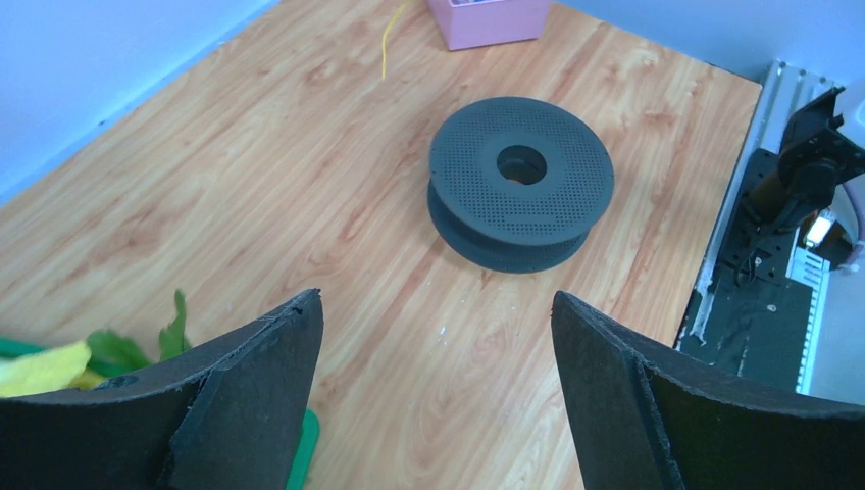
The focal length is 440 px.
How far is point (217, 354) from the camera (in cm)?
8.9
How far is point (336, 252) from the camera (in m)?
0.485
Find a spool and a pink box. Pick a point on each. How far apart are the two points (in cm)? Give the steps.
Spool: pixel (520, 165), depth ≈ 51.9 cm
Pink box: pixel (485, 22), depth ≈ 62.4 cm
Gap across the image ≈ 22.6 cm
Depth gap = 62.4 - 51.9 = 10.5 cm
Total distance = sqrt(gap across the image^2 + depth gap^2) = sqrt(22.6^2 + 10.5^2) = 24.9 cm
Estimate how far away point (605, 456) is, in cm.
10.0
